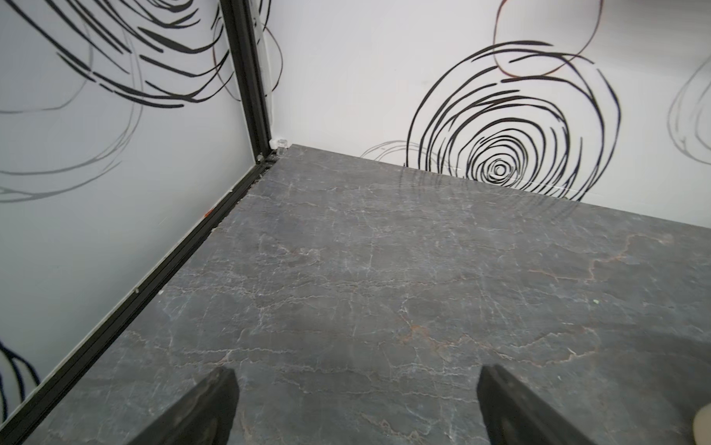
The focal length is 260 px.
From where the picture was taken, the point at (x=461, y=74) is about 39.5 cm away.
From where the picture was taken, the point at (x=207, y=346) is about 23.0 cm away.
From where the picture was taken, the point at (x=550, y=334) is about 25.9 cm away.
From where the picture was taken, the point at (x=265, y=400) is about 20.4 cm away.
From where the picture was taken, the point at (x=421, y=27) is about 37.5 cm away.
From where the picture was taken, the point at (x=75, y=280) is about 25.0 cm away.
